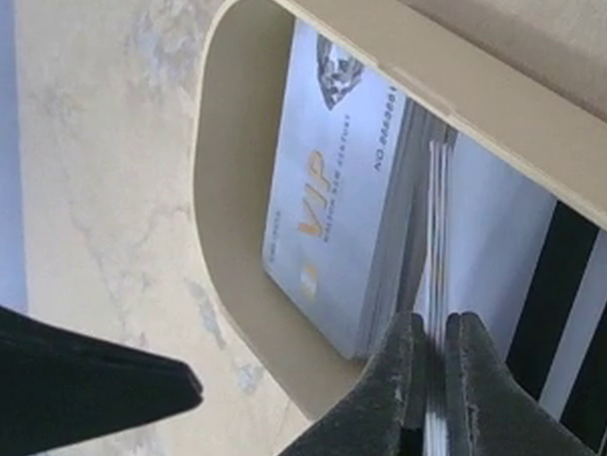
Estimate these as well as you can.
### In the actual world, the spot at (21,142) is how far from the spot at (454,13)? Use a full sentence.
Going straight from the spot at (21,142) to the spot at (454,13) covers 44.8 cm.

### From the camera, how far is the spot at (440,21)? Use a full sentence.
From where the picture was taken, the spot at (440,21) is about 23.3 cm away.

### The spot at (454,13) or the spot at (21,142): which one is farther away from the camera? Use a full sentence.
In terms of distance to the camera, between the spot at (454,13) and the spot at (21,142) the larger belongs to the spot at (21,142).

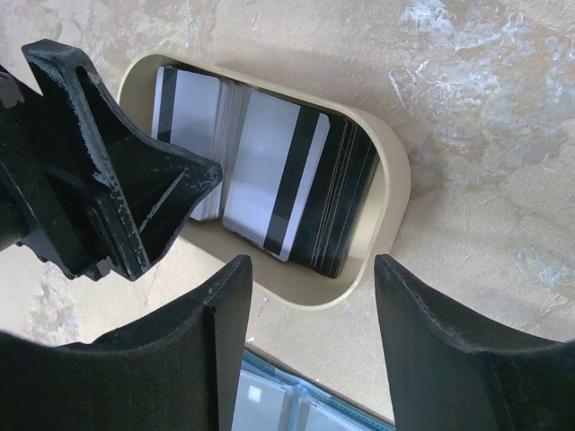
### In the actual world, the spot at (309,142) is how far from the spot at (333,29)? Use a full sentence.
Going straight from the spot at (309,142) to the spot at (333,29) covers 6.4 cm.

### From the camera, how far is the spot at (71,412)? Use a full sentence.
From where the picture was taken, the spot at (71,412) is about 4.7 cm away.

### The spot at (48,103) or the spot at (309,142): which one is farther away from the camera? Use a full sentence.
In terms of distance to the camera, between the spot at (48,103) and the spot at (309,142) the larger belongs to the spot at (309,142).

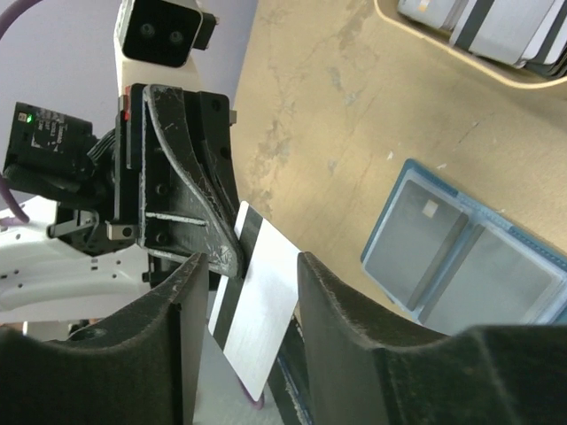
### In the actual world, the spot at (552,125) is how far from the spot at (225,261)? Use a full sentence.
Going straight from the spot at (552,125) to the spot at (225,261) covers 19.7 cm.

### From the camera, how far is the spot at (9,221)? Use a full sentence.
From where the picture was taken, the spot at (9,221) is about 35.5 cm away.

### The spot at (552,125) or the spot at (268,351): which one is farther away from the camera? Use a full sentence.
In terms of distance to the camera, between the spot at (552,125) and the spot at (268,351) the larger belongs to the spot at (552,125).

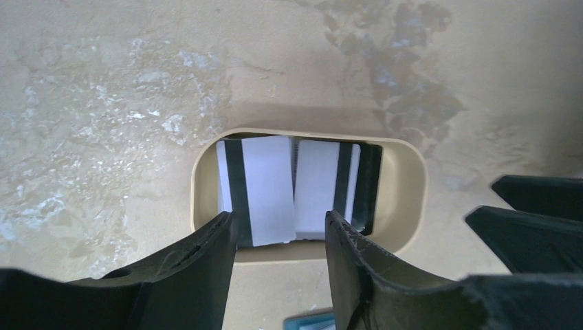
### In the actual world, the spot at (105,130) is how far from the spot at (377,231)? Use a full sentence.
Going straight from the spot at (105,130) to the spot at (377,231) covers 24.8 cm.

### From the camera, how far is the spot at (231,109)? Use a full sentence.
From where the picture was taken, the spot at (231,109) is about 24.2 cm away.

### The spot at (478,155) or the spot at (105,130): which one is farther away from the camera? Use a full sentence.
In terms of distance to the camera, between the spot at (478,155) and the spot at (105,130) the larger belongs to the spot at (478,155).

